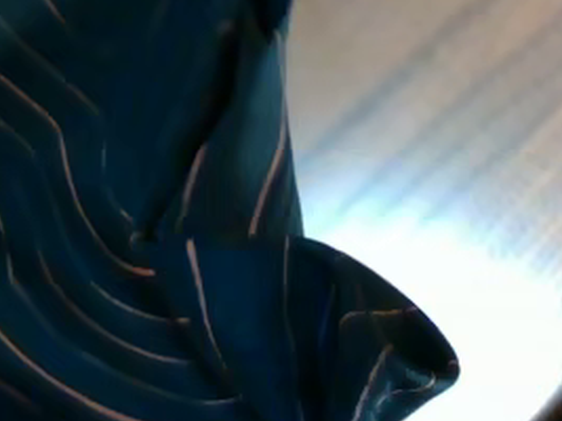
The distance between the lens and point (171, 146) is 23.3 cm.
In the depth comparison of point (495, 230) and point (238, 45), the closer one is point (238, 45).
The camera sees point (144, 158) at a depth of 23.3 cm.
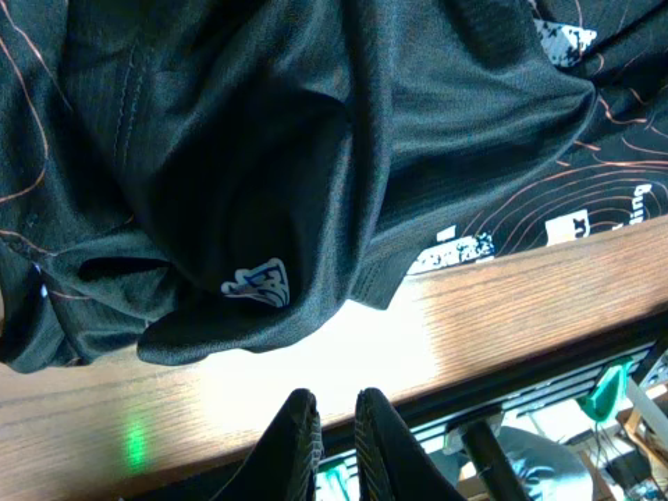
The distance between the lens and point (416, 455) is 6.5 cm.
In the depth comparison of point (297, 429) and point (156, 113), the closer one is point (297, 429).
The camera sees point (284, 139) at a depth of 12.8 cm.
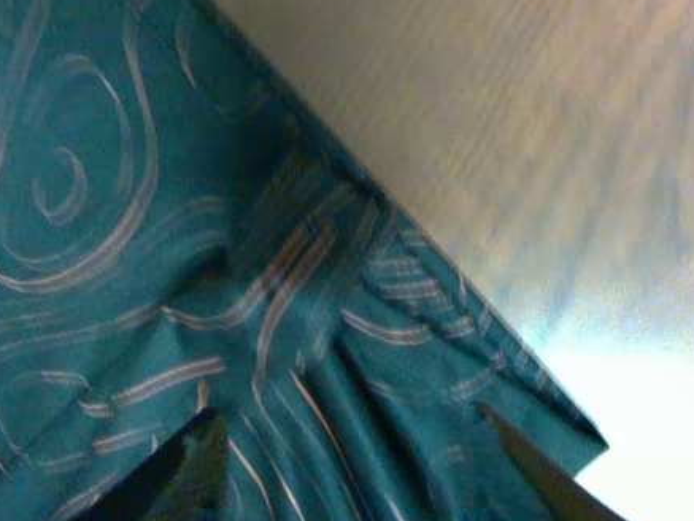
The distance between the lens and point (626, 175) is 16.2 cm.
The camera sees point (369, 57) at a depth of 16.8 cm.
